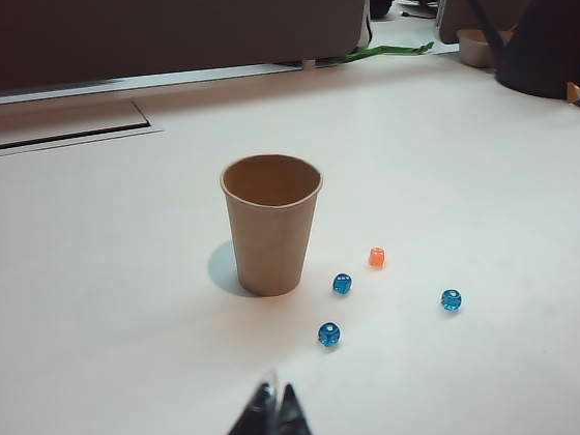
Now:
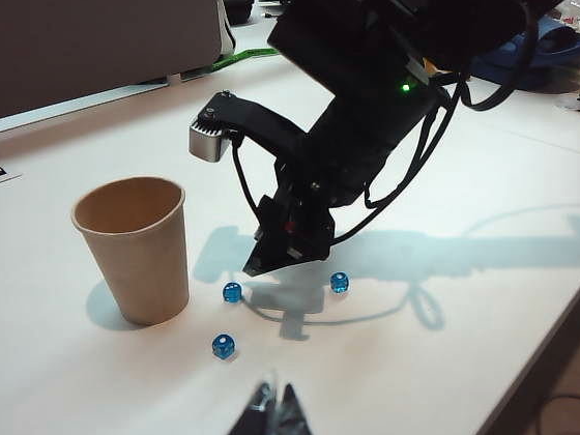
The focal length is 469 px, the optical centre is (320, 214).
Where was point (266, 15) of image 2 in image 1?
[404, 13]
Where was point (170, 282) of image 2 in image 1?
[291, 260]
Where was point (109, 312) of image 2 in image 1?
[227, 274]
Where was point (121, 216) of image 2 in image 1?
[258, 189]
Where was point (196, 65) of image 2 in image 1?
[334, 54]
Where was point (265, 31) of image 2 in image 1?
[400, 30]
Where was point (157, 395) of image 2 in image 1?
[263, 365]
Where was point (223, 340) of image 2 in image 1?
[330, 328]
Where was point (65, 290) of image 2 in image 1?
[191, 245]
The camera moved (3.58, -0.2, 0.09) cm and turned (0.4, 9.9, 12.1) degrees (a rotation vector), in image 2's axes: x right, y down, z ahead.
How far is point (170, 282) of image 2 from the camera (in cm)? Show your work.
Match in image 1: (291, 260)
Lens distortion: small
Corrected for the turn = (291, 260) rotated by (-0.4, -9.9, -12.1) degrees = (220, 278)
Parallax in x = 220 - 170 = 50 px
Pixels from centre = 220 - 320 = -100 px
Depth = (focal length * move right - pixels from centre * move ahead) / parallax = (469 * 3.58 - (-100) * 0.09) / 50 = (1679.02 - (-9)) / 50 = 1688.02 / 50 = 33.8 cm
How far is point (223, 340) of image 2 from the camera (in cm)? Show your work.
Match in image 1: (330, 328)
Lens distortion: small
Corrected for the turn = (330, 328) rotated by (-0.4, -9.9, -12.1) degrees = (273, 336)
Parallax in x = 273 - 223 = 50 px
Pixels from centre = 273 - 320 = -47 px
Depth = (focal length * move right - pixels from centre * move ahead) / parallax = (469 * 3.58 - (-47) * 0.09) / 50 = (1679.02 - (-4.23)) / 50 = 1683.25 / 50 = 33.7 cm
